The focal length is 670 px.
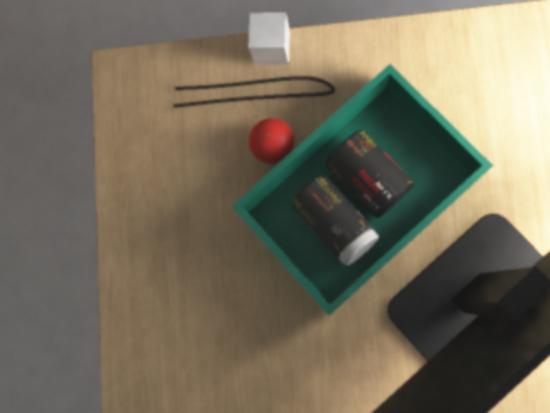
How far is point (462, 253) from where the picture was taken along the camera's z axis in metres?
0.957

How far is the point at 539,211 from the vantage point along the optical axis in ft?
3.165

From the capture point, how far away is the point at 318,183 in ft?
3.054

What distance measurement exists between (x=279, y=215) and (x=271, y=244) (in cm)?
8.7

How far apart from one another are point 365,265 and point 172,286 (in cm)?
28.6

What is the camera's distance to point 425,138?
0.989 meters

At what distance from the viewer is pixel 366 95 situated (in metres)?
0.940

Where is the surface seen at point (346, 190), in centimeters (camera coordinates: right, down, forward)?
(10.6, -2.4, 99.0)

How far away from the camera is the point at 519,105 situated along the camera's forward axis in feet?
3.234

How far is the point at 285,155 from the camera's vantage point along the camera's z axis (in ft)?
3.170

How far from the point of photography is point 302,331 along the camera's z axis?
973 mm

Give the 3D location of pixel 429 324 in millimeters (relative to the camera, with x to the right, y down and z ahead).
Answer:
(216, 165, 949)

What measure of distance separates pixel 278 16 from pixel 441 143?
0.302 meters

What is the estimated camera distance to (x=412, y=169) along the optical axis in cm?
98.5

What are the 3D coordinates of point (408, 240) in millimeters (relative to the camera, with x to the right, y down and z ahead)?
(179, 45, 902)
